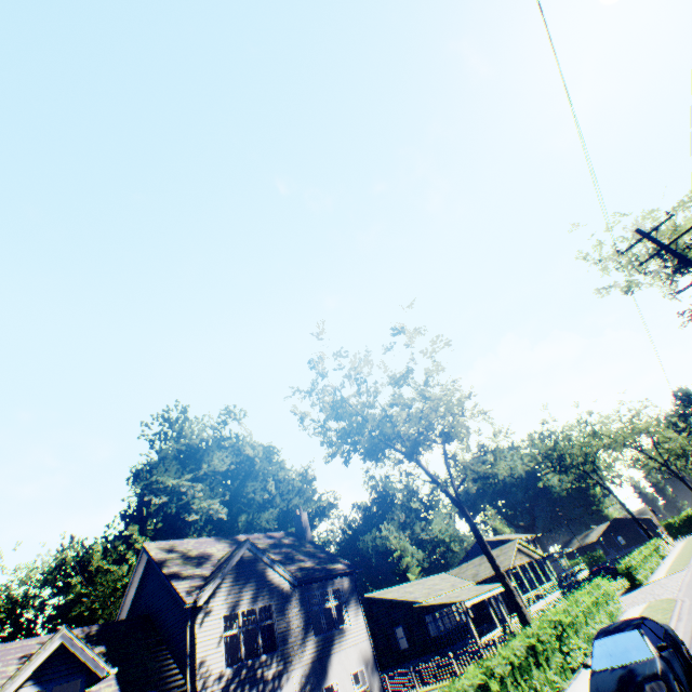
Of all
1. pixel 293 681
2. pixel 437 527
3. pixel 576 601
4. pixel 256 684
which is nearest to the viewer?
pixel 256 684

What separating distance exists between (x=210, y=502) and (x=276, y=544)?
2313cm

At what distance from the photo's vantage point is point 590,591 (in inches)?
768

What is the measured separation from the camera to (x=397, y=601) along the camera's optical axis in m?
31.6

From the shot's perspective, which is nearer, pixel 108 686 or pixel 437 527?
pixel 108 686

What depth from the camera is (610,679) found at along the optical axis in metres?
8.46

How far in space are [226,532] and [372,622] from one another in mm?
23814

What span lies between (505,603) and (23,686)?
4193cm

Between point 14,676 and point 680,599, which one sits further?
point 680,599

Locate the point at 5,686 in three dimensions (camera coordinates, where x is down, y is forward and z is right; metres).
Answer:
(10.33, 10.51, -10.33)

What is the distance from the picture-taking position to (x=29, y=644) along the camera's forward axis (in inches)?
576

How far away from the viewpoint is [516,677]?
11.5 meters

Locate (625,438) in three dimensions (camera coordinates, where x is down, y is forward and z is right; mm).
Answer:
(21024, 78688, 63565)

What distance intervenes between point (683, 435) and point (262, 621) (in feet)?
327

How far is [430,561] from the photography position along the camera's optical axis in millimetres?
70312

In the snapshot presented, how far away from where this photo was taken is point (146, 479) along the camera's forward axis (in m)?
49.4

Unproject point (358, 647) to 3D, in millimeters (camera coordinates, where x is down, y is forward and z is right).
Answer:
(16699, 19188, 690)

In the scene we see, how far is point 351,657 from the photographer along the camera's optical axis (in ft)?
60.8

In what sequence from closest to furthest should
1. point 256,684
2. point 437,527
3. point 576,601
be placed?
point 256,684 → point 576,601 → point 437,527

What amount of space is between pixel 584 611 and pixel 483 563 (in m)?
23.8

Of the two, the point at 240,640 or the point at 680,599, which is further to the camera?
the point at 680,599

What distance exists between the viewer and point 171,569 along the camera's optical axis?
17.6m

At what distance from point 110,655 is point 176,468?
29825mm
